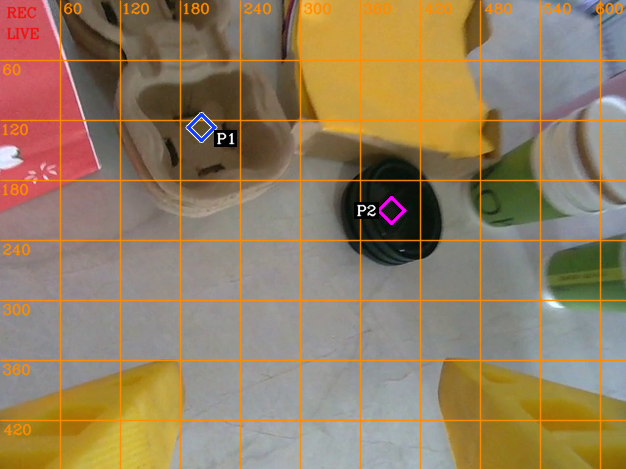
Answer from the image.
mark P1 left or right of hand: Left.
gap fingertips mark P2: 10.4 inches.
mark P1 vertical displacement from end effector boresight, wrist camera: 0.8 inches up.
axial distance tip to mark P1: 9.0 inches.
